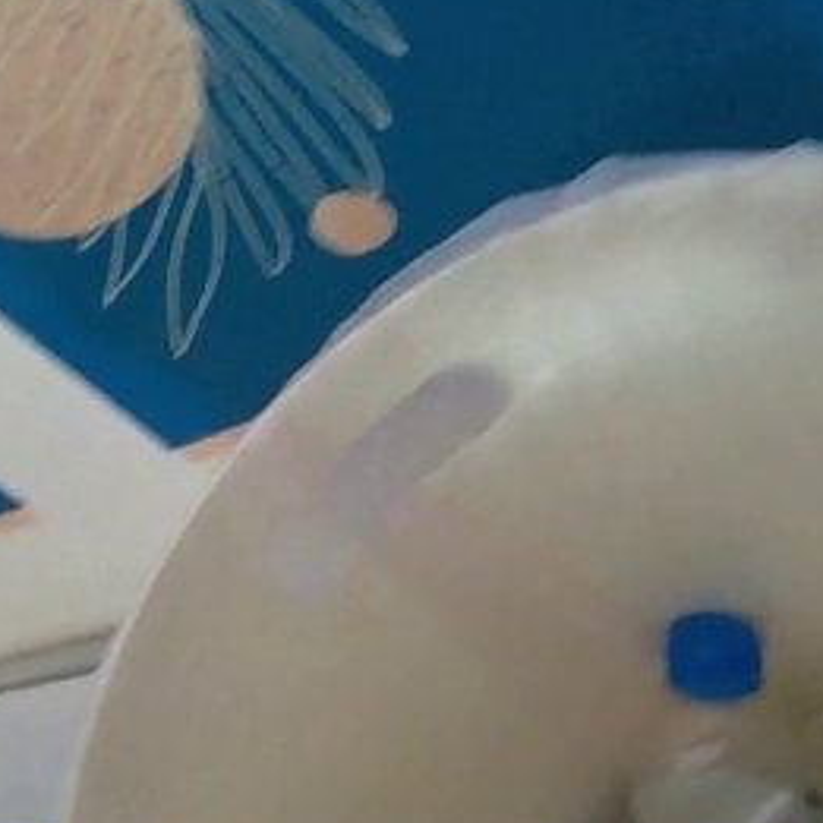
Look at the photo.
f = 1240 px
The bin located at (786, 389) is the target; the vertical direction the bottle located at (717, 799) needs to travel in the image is up.
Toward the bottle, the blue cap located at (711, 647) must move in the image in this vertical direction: down.
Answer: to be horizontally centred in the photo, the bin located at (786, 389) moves left.
